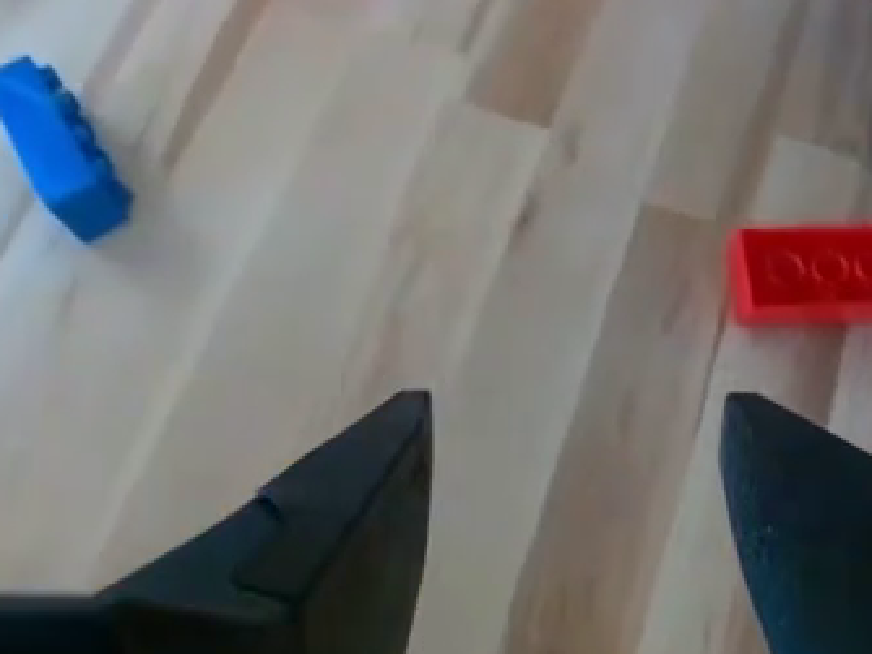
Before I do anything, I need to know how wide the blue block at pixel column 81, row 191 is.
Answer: I'd estimate 2.7cm.
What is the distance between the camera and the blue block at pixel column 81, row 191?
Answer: The camera is 29.5cm from the blue block at pixel column 81, row 191.
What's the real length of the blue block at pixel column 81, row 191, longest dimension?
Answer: It comes to about 7.2cm.
